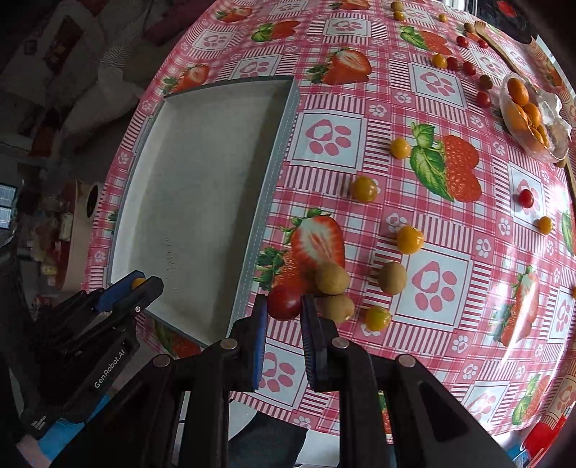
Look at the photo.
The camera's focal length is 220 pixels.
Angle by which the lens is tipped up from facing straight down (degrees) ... 18°
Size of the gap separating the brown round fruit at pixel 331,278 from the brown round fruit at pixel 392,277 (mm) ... 23 millimetres
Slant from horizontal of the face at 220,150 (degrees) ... 1°
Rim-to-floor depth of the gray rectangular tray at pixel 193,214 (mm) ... 29 millimetres
